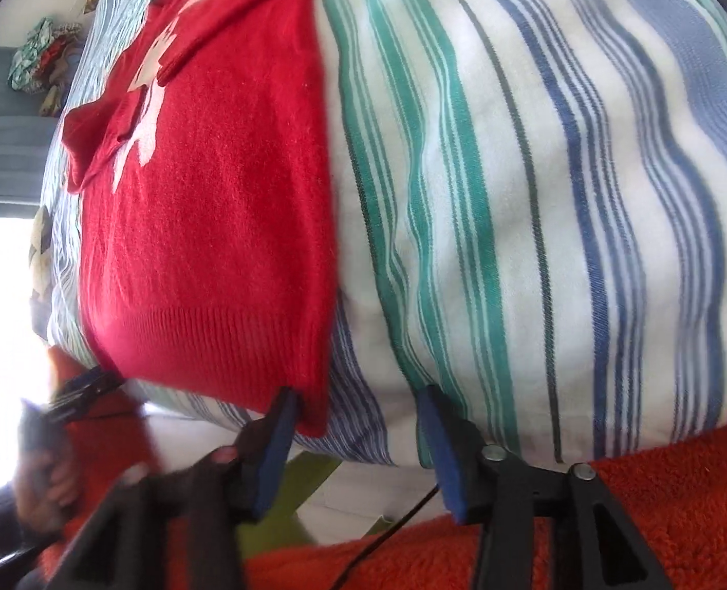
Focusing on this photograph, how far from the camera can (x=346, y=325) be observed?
0.110 m

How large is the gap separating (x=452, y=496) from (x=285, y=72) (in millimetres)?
169

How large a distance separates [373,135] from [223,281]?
89 millimetres

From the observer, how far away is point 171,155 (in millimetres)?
150

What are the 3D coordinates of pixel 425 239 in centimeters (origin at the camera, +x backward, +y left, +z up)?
(-9.5, -1.9, 1.7)

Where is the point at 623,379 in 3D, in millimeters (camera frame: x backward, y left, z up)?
(-69, -80, -25)

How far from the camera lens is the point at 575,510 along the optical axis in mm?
46

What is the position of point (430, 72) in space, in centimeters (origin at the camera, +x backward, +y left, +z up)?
(-9.0, -2.4, 7.9)

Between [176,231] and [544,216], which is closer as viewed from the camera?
[544,216]

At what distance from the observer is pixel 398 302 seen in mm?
101

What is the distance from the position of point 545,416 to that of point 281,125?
147mm

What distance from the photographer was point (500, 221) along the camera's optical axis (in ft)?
0.275

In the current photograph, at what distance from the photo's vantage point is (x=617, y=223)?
0.220ft

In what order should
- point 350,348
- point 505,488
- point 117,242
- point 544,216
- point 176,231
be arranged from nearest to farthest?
point 505,488 → point 544,216 → point 350,348 → point 176,231 → point 117,242

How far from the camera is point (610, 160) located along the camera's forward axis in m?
0.066

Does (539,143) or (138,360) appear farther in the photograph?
(138,360)

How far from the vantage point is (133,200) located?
173 mm

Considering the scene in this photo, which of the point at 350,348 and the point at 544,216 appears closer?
the point at 544,216

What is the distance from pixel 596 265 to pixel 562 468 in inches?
2.81

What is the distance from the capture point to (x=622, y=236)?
0.066 meters

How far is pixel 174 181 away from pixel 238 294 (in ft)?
0.282

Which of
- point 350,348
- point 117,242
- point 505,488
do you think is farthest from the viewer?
point 117,242

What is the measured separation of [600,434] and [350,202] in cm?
11.8
